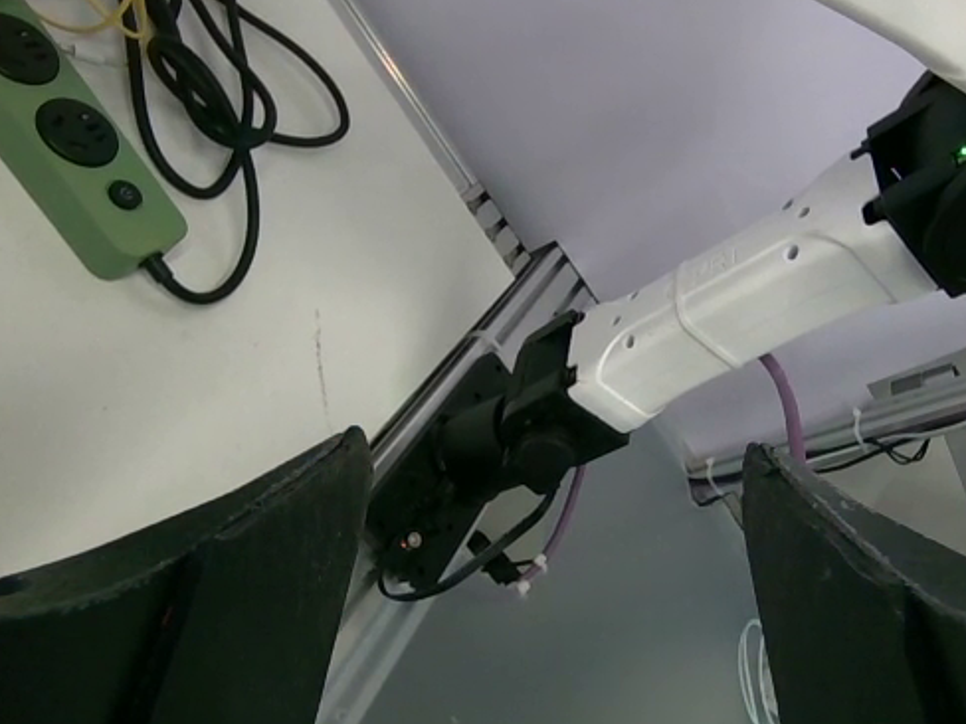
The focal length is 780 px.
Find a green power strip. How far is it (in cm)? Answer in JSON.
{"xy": [30, 105], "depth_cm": 36.7}
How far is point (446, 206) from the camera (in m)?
0.658
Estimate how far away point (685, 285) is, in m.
0.401
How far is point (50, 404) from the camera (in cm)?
35.6
